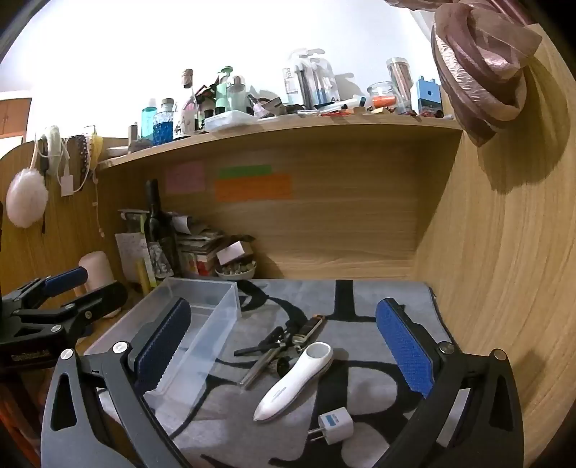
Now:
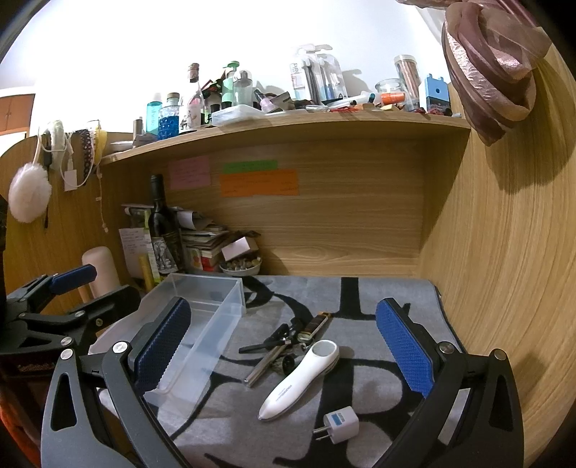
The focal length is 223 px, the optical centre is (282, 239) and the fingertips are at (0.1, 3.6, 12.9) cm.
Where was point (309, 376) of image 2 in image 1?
[303, 378]
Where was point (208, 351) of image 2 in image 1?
[203, 355]
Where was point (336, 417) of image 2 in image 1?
[330, 418]
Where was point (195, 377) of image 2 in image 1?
[191, 380]
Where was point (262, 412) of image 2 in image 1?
[257, 414]
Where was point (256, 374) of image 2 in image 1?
[251, 376]
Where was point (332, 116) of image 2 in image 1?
[323, 120]
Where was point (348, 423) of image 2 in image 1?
[342, 424]
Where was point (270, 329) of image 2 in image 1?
[265, 332]
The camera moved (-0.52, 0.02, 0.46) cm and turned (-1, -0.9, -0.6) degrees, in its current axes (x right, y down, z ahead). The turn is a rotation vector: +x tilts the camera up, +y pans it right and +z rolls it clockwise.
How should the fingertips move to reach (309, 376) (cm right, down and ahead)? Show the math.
In image 1: (303, 378)
Lens distortion: too large to triangulate
Depth by eye ≈ 24.2 cm
Right of the camera ≈ 3.4 cm
Down from the camera ≈ 17.4 cm
From the fingertips = (right, down, depth) - fingertips = (3.4, 17.4, 24.2) - (0.1, 3.6, 12.9) = (3.3, 13.8, 11.3) cm
Between the fingers? no
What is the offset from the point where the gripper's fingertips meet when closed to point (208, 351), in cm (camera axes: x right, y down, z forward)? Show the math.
In image 1: (203, 355)
Lens distortion: too large to triangulate
Depth by eye ≈ 26.7 cm
Right of the camera ≈ -10.2 cm
Down from the camera ≈ 15.5 cm
From the fingertips = (right, down, depth) - fingertips = (-10.2, 15.5, 26.7) - (0.1, 3.6, 12.9) = (-10.3, 11.9, 13.8) cm
Between the fingers? no
